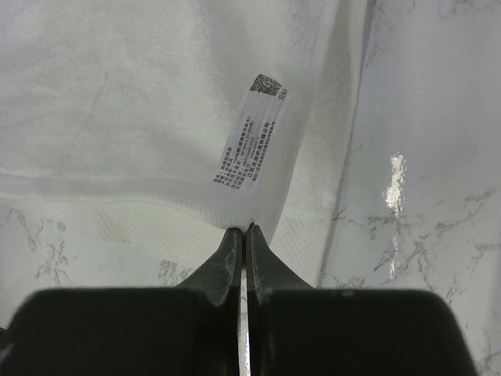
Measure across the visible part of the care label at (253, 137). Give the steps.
Physical size ≈ 2.1 cm
Edges: (231, 129), (271, 144)
Size in the image = √((271 - 231)² + (144 - 129)²) = 43 px
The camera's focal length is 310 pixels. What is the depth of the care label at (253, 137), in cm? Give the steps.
Distance from the camera = focal length × physical size / size in the image = 310 × 2.1 / 43 = 15.1 cm
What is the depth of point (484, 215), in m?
0.191
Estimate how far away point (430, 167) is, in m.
0.197
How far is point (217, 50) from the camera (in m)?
0.217
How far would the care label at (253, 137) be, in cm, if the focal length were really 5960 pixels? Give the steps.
Distance from the camera = focal length × physical size / size in the image = 5960 × 2.1 / 43 = 291.1 cm
